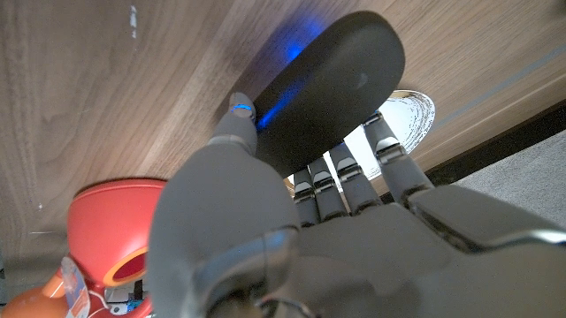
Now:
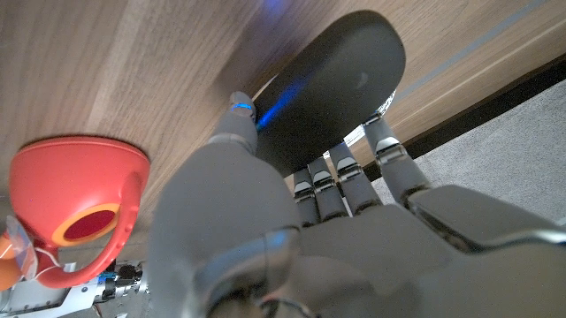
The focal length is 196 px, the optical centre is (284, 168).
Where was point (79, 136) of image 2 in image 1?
[130, 179]
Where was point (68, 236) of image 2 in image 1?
[116, 277]
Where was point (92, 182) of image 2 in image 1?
[141, 224]
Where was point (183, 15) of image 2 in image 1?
[242, 75]
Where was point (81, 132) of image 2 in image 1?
[133, 175]
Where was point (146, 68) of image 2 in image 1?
[200, 119]
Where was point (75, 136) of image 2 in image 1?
[127, 179]
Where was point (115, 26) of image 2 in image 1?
[181, 88]
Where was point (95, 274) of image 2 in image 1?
[144, 316]
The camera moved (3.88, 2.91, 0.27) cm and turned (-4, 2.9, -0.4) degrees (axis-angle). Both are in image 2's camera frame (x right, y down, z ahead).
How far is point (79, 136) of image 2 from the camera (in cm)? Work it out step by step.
In image 1: (130, 179)
Lens distortion: small
Corrected for the turn = (130, 179) rotated by (4, -2.9, 0.4) degrees = (113, 164)
Disparity in x = 113 - 79 = 34 px
Pixels from centre = 113 - 284 = -171 px
Depth = (focal length * move right - pixels from centre * move ahead) / disparity = (196 * 3.88 - (-171) * 0.27) / 34 = (760.48 - (-46.17)) / 34 = 806.65 / 34 = 23.7 cm
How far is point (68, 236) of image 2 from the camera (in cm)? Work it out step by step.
In image 1: (116, 277)
Lens distortion: small, but non-square pixels can throw off triangulation
Estimated depth ~ 23.1 cm
